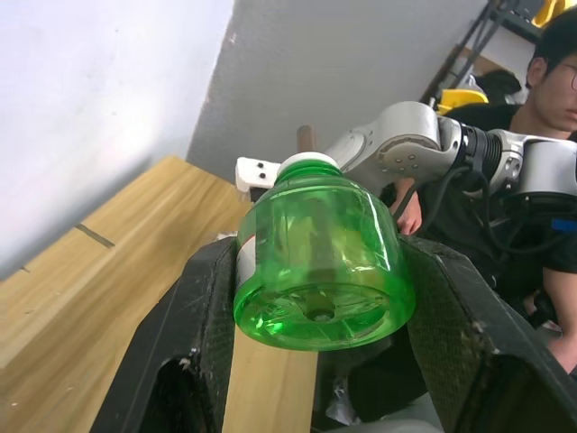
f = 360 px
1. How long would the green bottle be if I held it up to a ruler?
0.056 m
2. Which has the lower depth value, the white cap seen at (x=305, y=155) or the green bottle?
the green bottle
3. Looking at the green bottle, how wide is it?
0.038 m
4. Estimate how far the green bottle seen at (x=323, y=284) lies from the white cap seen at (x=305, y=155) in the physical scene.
0.052 m
